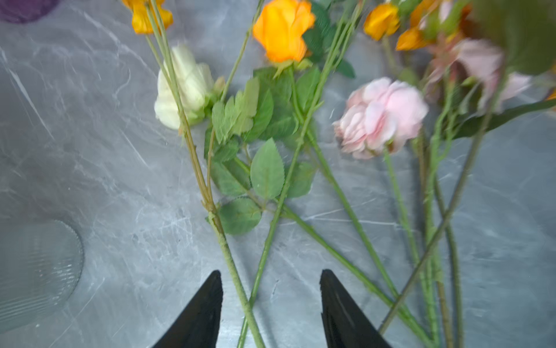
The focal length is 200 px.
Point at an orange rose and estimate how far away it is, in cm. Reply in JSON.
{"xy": [286, 18], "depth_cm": 19.8}
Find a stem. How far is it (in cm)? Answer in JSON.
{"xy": [464, 172], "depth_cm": 19.4}
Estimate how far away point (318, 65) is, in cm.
22.0
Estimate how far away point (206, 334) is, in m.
0.08
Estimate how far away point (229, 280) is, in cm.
18.6
